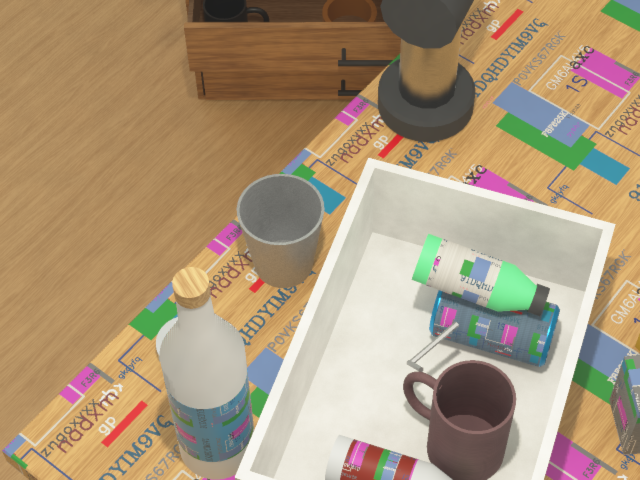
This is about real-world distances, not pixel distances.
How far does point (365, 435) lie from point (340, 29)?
1023 millimetres

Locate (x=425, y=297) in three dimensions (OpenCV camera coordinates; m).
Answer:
(0.113, 0.061, 1.461)

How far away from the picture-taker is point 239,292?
147.1cm

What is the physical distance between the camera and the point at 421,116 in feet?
5.12

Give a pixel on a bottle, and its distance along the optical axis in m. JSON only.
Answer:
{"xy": [206, 381], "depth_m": 1.190}

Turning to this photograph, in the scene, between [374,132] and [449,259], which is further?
[374,132]

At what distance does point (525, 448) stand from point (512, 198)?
25.1 cm

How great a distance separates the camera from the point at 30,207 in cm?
249.1

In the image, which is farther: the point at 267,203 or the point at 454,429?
the point at 267,203

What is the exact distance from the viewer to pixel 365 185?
4.594ft

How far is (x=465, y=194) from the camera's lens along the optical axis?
4.583 ft

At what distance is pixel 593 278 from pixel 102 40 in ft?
5.29

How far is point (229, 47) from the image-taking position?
227.6 centimetres

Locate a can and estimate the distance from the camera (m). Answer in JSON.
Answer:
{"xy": [496, 328], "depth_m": 1.372}

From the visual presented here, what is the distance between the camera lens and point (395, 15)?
144.2 cm

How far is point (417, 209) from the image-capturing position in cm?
144.6

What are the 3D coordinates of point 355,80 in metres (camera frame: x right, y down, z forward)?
(0.066, -0.299, 2.564)

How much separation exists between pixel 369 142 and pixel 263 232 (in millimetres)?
188

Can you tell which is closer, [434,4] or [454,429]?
[454,429]
